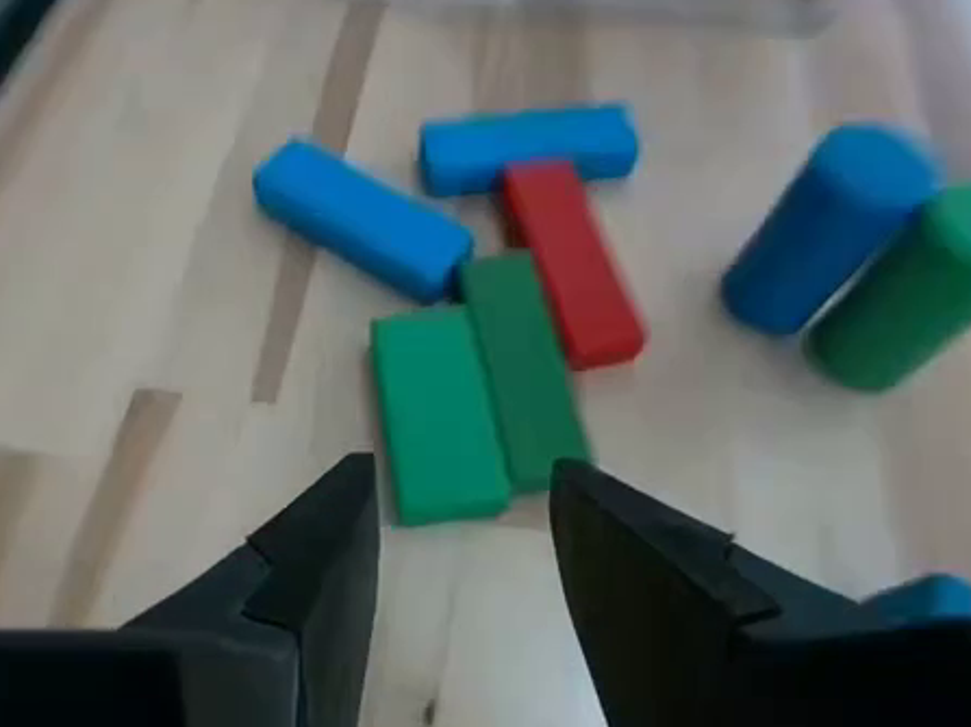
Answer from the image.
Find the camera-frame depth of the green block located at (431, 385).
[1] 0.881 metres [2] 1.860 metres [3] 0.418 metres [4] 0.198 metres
[4]
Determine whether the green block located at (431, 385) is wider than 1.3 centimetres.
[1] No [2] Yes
[2]
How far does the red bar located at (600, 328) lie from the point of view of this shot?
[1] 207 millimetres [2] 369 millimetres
[1]
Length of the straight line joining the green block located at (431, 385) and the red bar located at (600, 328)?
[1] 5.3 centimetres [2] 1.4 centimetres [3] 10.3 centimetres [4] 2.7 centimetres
[1]
